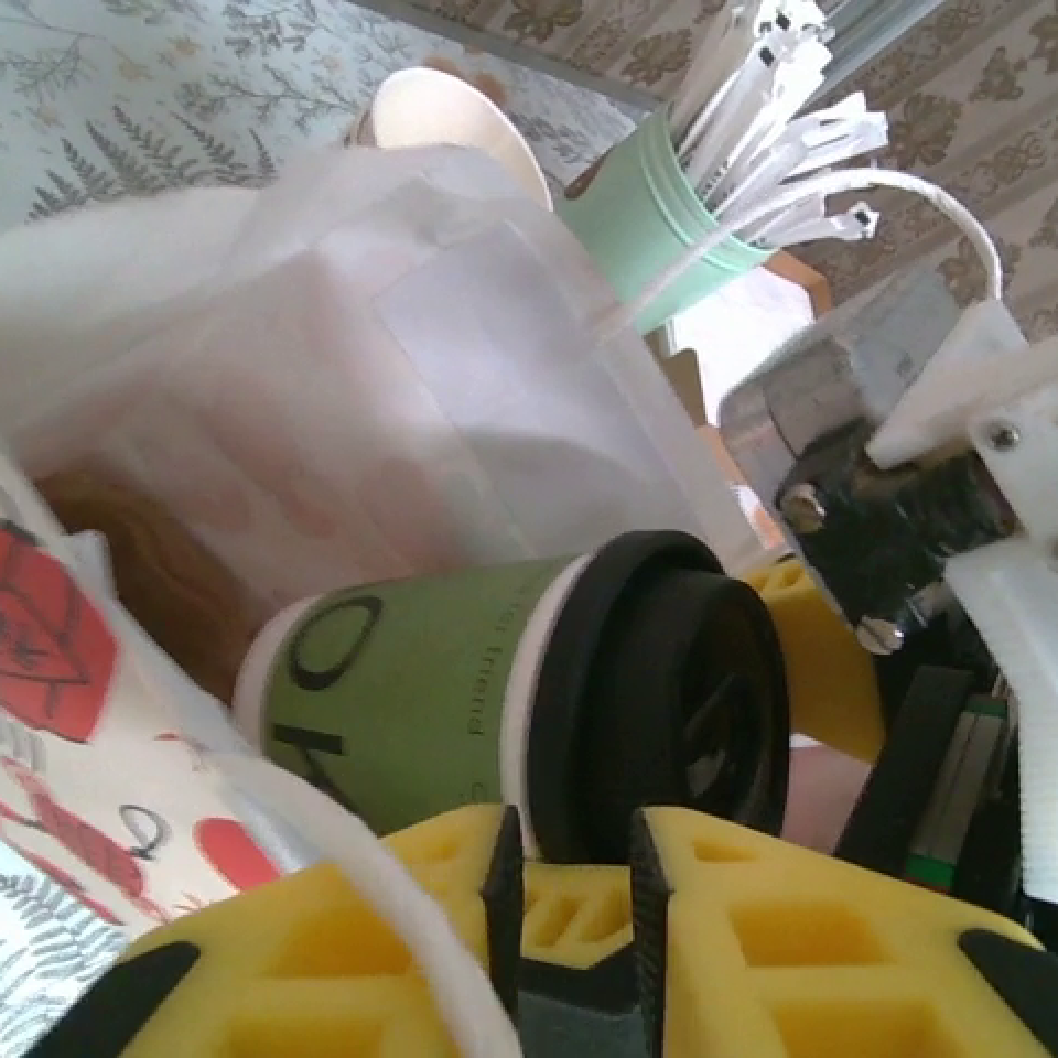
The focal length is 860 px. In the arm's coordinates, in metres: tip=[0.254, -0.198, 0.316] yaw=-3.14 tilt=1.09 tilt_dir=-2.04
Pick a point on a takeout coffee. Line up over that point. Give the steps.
Takeout coffee: at (426, 702)
Going straight down, the gripper lands at: (18, 919)
Gap right in the picture ≈ 0.022 m
Gap up in the picture ≈ 0.034 m
Picture right, in the arm's axes = (cos(yaw), sin(yaw)) = (cos(-3.14), sin(-3.14)) = (-1.000, -0.002)
Picture up, in the arm's axes = (-sin(yaw), cos(yaw)) = (0.002, -1.000)
Move = gap right * picture right + gap up * picture up = 0.022 * (-1.000, -0.002) + 0.034 * (0.002, -1.000) = (-0.022, -0.034) m
Goal = tip + move = (0.254, -0.198) + (-0.022, -0.034) = (0.232, -0.232) m
Length of the move = sqrt((-0.022)^2 + (-0.034)^2) = 0.040 m
Lined up before moving (within 0.02 m)? 0.040 >= 0.02, so no
